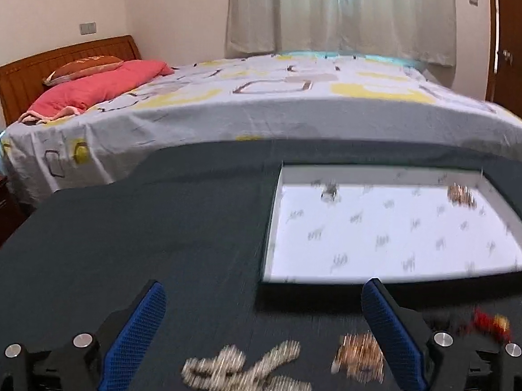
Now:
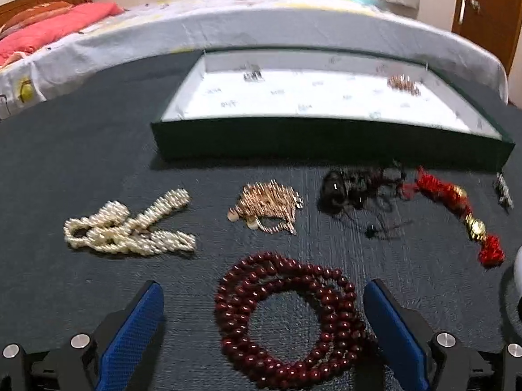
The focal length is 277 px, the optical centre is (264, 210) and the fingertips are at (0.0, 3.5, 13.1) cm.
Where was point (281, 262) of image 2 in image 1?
out of view
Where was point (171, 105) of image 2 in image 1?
[268, 247]
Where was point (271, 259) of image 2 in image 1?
out of view
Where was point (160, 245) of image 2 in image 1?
out of view
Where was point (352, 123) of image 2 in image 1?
[428, 283]
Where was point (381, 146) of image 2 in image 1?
[448, 292]
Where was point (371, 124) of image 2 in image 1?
[443, 281]
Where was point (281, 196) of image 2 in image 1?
[371, 350]
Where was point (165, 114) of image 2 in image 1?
[265, 261]
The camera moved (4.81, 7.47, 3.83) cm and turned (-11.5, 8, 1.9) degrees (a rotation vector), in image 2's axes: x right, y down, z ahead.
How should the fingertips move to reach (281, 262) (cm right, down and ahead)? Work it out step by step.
Match in image 1: out of view, so can't triangulate
Estimated depth: about 13.6 cm
Right of the camera = (x - centre x) * depth / focal length = (281 - 264) * 13.6 / 277 = 0.8 cm
Down from the camera = (y - centre y) * depth / focal length = (262 - 210) * 13.6 / 277 = 2.6 cm
From the fingertips = (right, down, depth) - fingertips = (0.8, 2.6, 13.6) - (0.0, 3.5, 13.1) = (0.8, -0.9, 0.5) cm
Would the fingertips close on that exact spot? maybe
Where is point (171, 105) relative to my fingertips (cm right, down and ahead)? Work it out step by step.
Match in image 1: (268, 247)
Lens distortion: too large to triangulate
Estimated depth: about 22.0 cm
Right of the camera: about -8.2 cm
Down from the camera: about -9.2 cm
From the fingertips = (right, down, depth) - fingertips = (-8.2, -9.2, 22.0) - (0.0, 3.5, 13.1) = (-8.2, -12.7, 8.9) cm
Would the fingertips close on that exact spot? no
